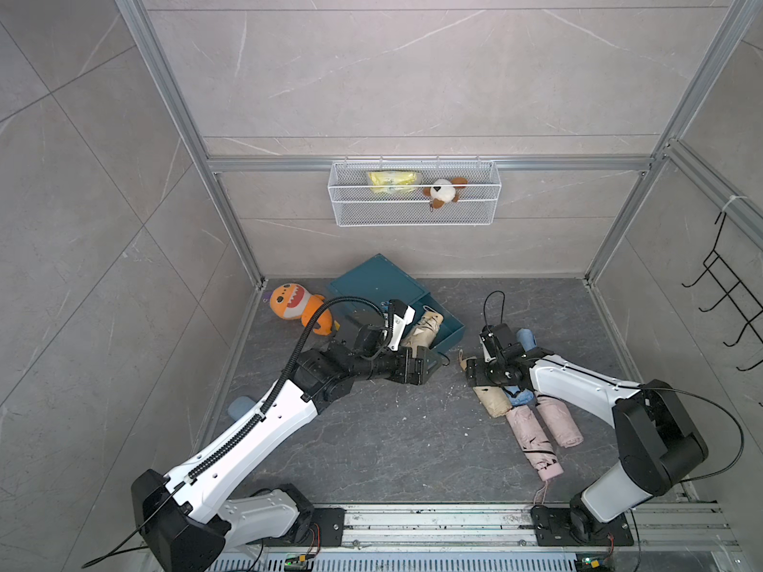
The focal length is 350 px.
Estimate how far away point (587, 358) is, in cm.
102.8
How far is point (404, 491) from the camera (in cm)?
80.0
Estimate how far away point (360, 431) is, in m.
0.892
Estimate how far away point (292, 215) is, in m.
1.080
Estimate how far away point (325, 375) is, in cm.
49.6
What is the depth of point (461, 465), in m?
0.836
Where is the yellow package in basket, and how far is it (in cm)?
(380, 181), 85.4 cm
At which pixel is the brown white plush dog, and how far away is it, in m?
(443, 191), 0.870 m
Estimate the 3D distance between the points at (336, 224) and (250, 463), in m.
0.669
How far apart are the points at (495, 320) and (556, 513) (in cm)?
54.7
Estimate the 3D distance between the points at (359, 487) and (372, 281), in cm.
49.5
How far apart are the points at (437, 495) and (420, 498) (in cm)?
3.9
